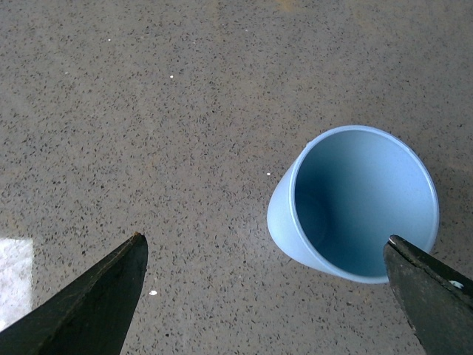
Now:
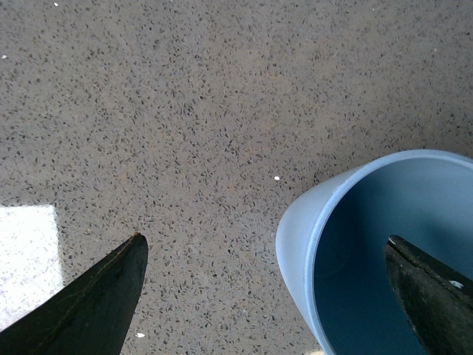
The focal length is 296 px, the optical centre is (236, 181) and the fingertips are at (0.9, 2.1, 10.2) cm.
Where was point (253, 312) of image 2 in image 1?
[247, 278]
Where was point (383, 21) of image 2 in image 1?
[347, 68]
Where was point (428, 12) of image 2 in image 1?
[379, 64]
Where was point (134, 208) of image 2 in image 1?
[156, 189]
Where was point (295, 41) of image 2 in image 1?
[283, 77]
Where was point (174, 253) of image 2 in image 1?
[186, 226]
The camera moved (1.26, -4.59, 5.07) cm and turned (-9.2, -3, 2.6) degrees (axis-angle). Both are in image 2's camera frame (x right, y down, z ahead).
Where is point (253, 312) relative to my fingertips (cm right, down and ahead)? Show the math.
Match in image 1: (247, 278)
Lens distortion: small
Without the rotation = (247, 278) rotated by (9.2, 3, -2.6) degrees = (265, 227)
Disparity in y = 227 - 312 = -85 px
Pixels from centre = 227 - 181 = 46 px
Depth = (focal length * move down - pixels from centre * move ahead) / disparity = (296 * (-4.59) - 46 * 5.07) / (-85) = (-1358.64 - 233.22) / (-85) = -1591.86 / (-85) = 18.7 cm
Right of the camera = (x - centre x) * depth / focal length = (253 - 236) * 18.7 / 296 = 1.1 cm
Down from the camera = (y - centre y) * depth / focal length = (312 - 181) * 18.7 / 296 = 8.3 cm
From the fingertips = (right, down, depth) - fingertips = (1.1, 8.3, 18.7) - (0.9, 2.1, 10.2) = (0.2, 6.2, 8.5) cm
Would closing now pinch that exact spot? no
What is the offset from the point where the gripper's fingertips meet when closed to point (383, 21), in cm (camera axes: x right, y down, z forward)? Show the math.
Match in image 1: (347, 68)
Lens distortion: small
Without the rotation = (347, 68) rotated by (9.2, 3, -2.6) degrees = (368, 0)
Disparity in y = 0 - 21 = -21 px
Pixels from centre = 0 - 181 = -181 px
Depth = (focal length * move down - pixels from centre * move ahead) / disparity = (296 * (-4.59) - (-181) * 5.07) / (-21) = (-1358.64 - (-917.67)) / (-21) = -440.97 / (-21) = 21.0 cm
Right of the camera ≈ 10.6 cm
Down from the camera ≈ -11.5 cm
From the fingertips = (right, down, depth) - fingertips = (10.6, -11.5, 21.0) - (0.9, 2.1, 10.2) = (9.7, -13.6, 10.8) cm
Would closing now pinch that exact spot? no
